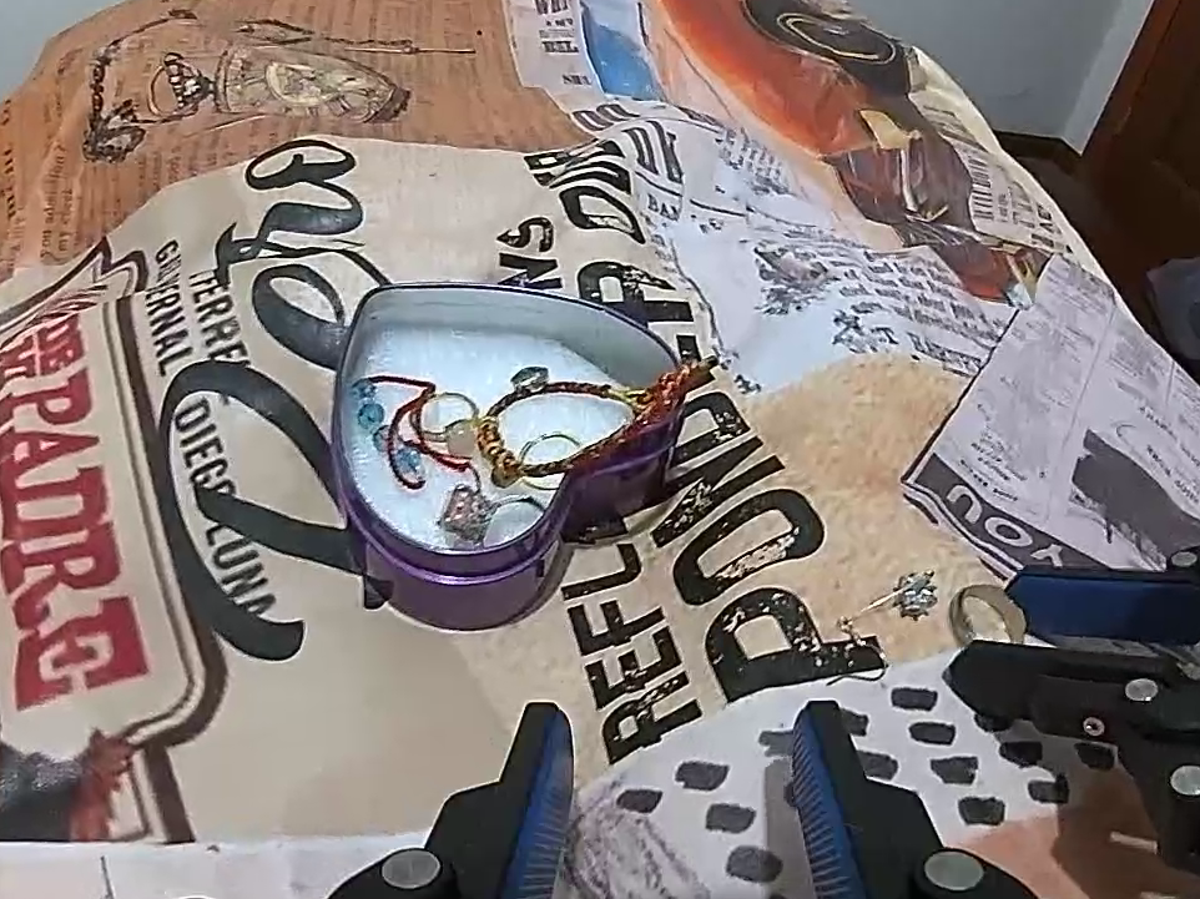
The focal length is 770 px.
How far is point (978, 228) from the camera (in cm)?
48.8
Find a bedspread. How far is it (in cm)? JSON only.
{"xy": [211, 703], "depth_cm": 15.4}
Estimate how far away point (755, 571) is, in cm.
18.3
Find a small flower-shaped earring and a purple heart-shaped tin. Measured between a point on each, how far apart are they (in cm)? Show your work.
Small flower-shaped earring: pixel (912, 591), depth ≈ 18.3 cm
Purple heart-shaped tin: pixel (485, 591), depth ≈ 18.1 cm
Difference across the image ≈ 10.4 cm
Depth difference = 18.3 - 18.1 = 0.2 cm
Straight-line distance = sqrt(difference across the image^2 + depth difference^2) = sqrt(10.4^2 + 0.2^2) = 10.4 cm
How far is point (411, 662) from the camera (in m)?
0.18
